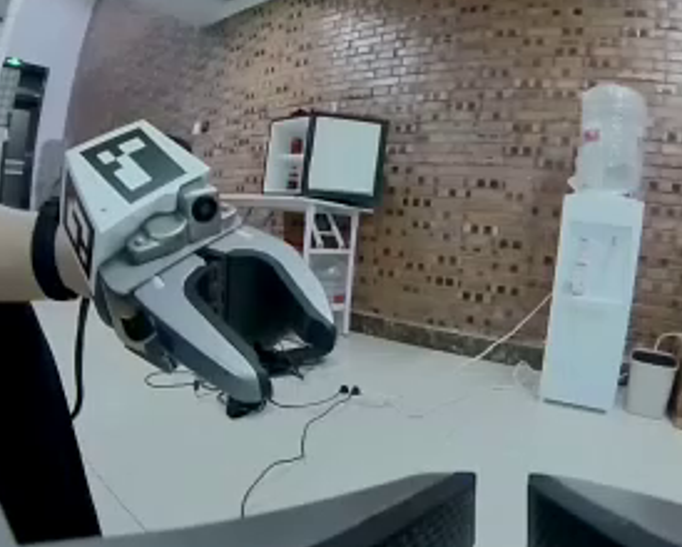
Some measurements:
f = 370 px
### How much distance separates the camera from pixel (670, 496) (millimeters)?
About 602 millimeters.

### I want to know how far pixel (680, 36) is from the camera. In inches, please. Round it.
The depth is 43 inches.

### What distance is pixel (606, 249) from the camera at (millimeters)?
That's 1081 millimeters.

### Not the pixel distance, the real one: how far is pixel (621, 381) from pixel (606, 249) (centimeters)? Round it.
72 centimeters or so.

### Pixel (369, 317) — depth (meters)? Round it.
I'd estimate 2.28 meters.

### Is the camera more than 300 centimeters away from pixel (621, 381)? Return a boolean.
False

